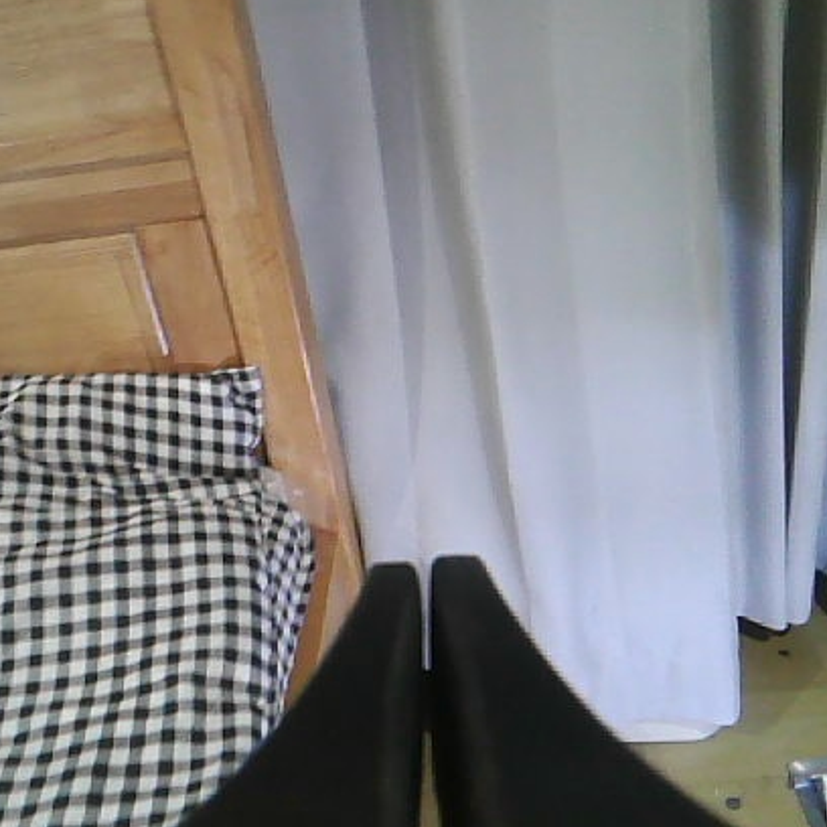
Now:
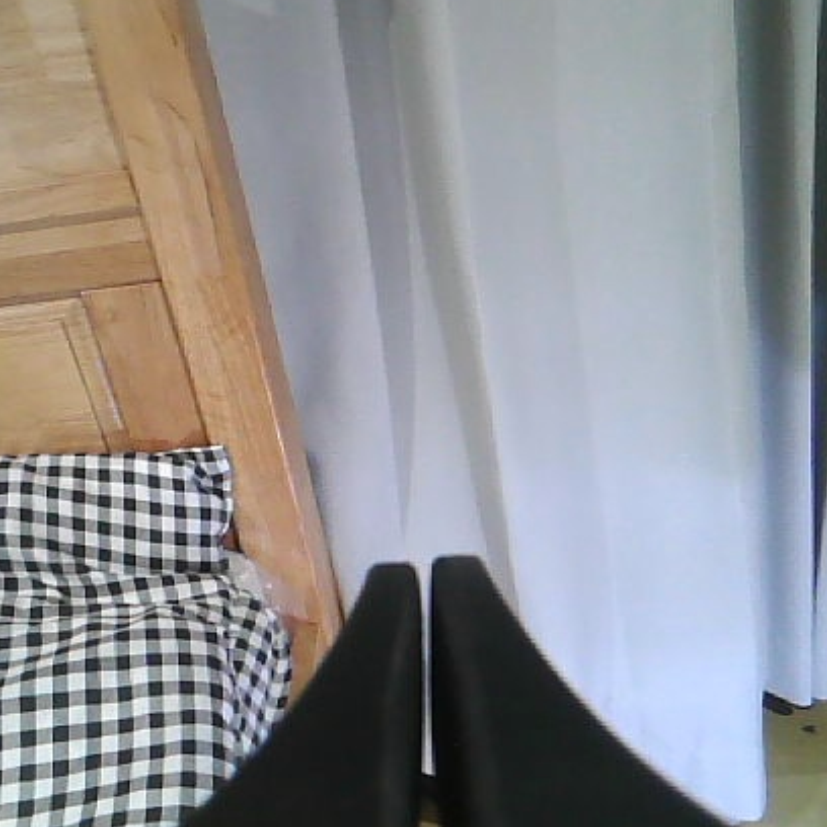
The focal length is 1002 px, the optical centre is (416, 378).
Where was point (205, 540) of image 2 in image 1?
[239, 449]
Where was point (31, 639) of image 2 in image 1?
[93, 521]
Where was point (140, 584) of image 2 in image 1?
[183, 484]
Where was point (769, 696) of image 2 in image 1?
[745, 620]
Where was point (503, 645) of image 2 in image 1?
on the gripper
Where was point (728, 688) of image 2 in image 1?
[704, 604]
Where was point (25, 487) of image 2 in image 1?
[83, 400]
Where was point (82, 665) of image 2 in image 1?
[137, 542]
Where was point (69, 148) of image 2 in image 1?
[129, 99]
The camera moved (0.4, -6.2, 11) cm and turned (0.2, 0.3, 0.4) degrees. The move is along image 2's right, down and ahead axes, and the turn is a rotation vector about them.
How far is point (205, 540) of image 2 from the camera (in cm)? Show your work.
Match in image 1: (239, 449)
Lens distortion: small
With the camera's turn undone = (239, 449) rotated by (-0.2, -0.3, -0.4) degrees = (234, 454)
Parallax in y = 454 - 540 = -86 px
Pixels from centre = 454 - 378 = 76 px
Depth = (focal length * move down - pixels from centre * move ahead) / parallax = (1002 * (-6.2) - 76 * 11) / (-86) = (-6212.4 - 836) / (-86) = -7048.4 / (-86) = 82.0 cm
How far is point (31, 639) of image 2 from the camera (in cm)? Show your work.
Match in image 1: (93, 521)
Lens distortion: small
With the camera's turn undone = (93, 521) rotated by (-0.2, -0.3, -0.4) degrees = (88, 527)
Parallax in y = 527 - 639 = -112 px
Pixels from centre = 527 - 378 = 149 px
Depth = (focal length * move down - pixels from centre * move ahead) / parallax = (1002 * (-6.2) - 149 * 11) / (-112) = (-6212.4 - 1639) / (-112) = -7851.4 / (-112) = 70.1 cm
